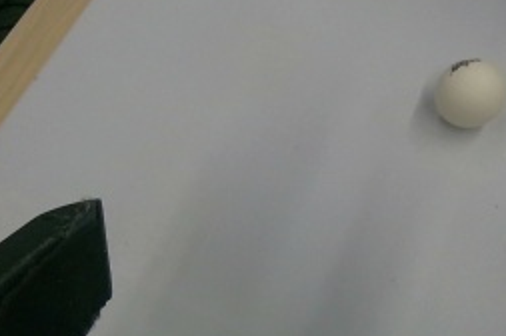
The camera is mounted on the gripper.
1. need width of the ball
37 mm
